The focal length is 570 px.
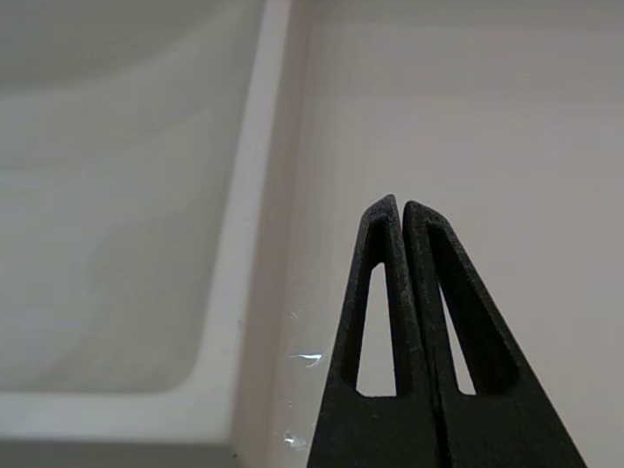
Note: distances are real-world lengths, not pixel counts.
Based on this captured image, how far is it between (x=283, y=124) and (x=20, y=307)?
0.184 metres

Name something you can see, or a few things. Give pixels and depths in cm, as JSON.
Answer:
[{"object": "counter", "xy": [589, 145], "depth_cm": 32.0}]

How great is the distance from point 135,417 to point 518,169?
234mm

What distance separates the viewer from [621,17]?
0.382 m

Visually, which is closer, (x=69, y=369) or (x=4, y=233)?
(x=69, y=369)

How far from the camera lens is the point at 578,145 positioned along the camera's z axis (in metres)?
0.320

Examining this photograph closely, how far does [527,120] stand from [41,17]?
0.337m

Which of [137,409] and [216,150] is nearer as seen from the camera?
[137,409]

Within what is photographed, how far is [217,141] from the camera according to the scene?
1.120 feet

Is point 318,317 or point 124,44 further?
point 124,44

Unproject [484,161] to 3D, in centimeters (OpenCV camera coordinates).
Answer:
(9.9, -4.2, 31.8)

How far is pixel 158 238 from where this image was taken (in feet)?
1.079

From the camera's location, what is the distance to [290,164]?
1.032 ft

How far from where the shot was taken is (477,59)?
0.366m

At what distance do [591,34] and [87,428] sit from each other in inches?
15.00

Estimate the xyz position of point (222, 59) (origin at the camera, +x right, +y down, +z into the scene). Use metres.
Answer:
(-0.058, -0.114, 0.378)

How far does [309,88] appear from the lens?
36.2 centimetres

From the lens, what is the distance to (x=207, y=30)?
0.399 metres
